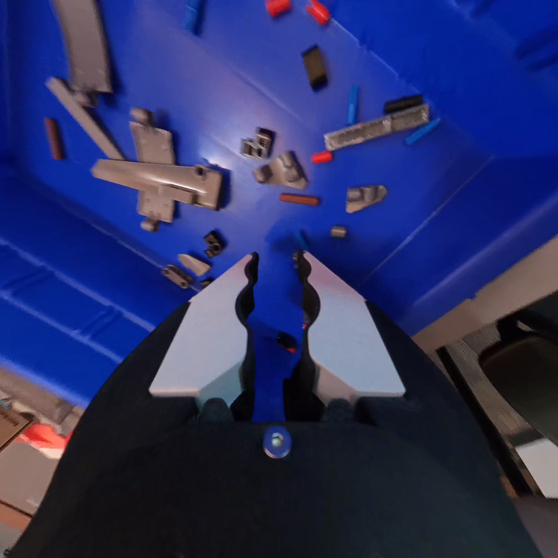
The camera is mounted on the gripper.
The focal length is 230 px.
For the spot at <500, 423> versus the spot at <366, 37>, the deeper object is the spot at <500, 423>.
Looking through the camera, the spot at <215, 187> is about 14.1 centimetres away.
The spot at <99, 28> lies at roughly 12.1 centimetres from the camera.
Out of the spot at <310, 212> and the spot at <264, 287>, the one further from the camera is the spot at <264, 287>.
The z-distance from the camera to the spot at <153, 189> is 15.1 centimetres.
